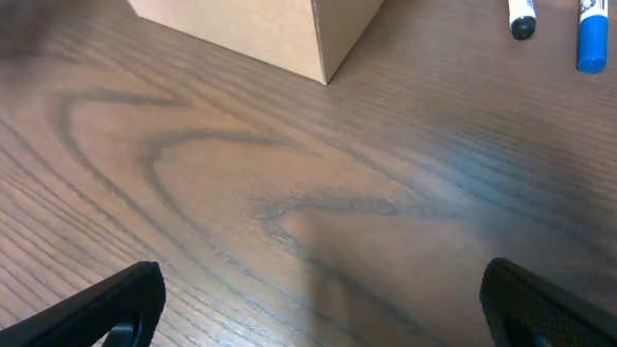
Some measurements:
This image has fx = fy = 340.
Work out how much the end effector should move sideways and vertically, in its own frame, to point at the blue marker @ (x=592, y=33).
right 17.7cm, up 5.6cm
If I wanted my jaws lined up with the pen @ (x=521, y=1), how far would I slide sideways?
right 14.1cm
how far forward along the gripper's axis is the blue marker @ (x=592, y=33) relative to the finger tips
about 16.3cm
